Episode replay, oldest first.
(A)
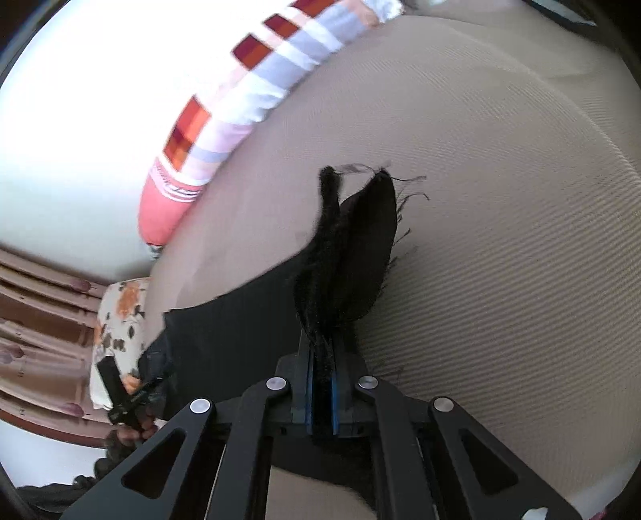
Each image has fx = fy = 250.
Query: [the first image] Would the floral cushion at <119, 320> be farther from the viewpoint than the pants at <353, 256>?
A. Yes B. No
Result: A.
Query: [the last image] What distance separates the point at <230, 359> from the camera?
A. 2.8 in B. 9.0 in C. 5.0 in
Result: B.
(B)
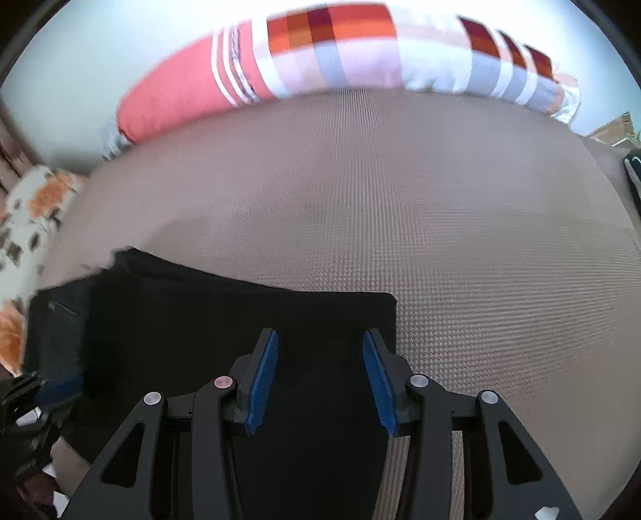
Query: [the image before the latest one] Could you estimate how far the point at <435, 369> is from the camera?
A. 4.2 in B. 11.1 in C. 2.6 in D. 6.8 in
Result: A.
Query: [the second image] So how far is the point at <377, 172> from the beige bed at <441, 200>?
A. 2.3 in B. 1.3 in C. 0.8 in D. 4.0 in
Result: A.
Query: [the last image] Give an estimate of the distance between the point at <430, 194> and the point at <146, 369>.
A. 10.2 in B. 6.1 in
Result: A.
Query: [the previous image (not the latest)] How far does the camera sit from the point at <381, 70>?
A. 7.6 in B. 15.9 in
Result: A.
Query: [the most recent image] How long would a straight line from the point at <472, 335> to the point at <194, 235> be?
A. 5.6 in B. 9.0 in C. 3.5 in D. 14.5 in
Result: B.
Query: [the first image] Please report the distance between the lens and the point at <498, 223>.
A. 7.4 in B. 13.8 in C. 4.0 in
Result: C.
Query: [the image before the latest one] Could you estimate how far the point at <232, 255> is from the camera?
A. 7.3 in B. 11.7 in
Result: B.
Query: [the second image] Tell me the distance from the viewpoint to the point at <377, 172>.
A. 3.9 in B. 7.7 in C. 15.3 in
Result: B.
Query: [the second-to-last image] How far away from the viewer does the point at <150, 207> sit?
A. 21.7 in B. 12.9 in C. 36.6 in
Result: A.
